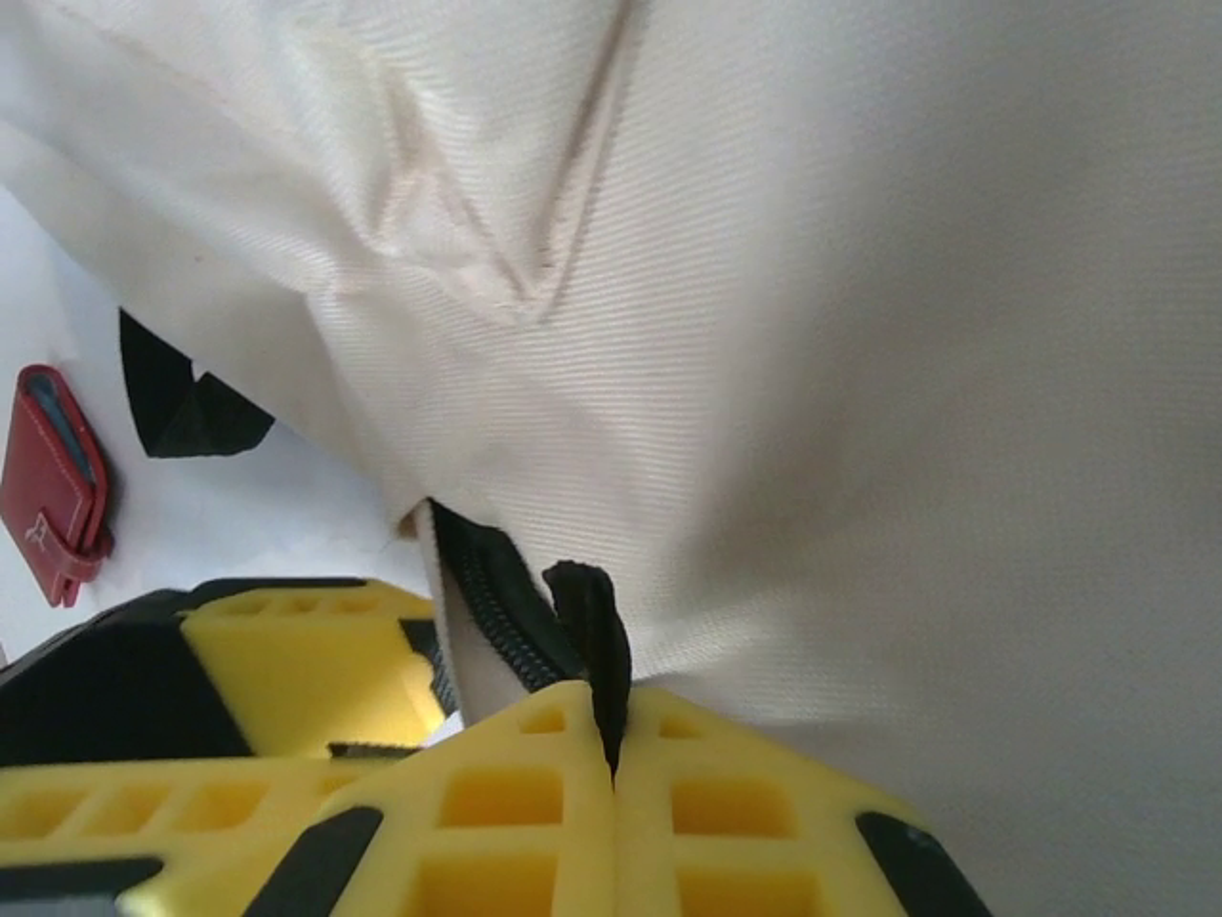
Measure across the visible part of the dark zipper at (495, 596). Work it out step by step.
True size ~ 1.6 cm
Endpoints: (470, 612), (529, 577)
Apparent size = sqrt((529 - 470)**2 + (612 - 577)**2) = 69 px
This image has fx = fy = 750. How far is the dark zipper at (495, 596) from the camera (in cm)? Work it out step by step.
Depth = focal length * true size / apparent size = 750 * 1.6 / 69 = 17.4 cm
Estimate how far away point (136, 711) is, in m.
0.16
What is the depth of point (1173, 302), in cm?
10.6
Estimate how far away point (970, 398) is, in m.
0.12
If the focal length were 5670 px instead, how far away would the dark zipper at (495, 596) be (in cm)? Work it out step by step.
Depth = focal length * true size / apparent size = 5670 * 1.6 / 69 = 131.5 cm
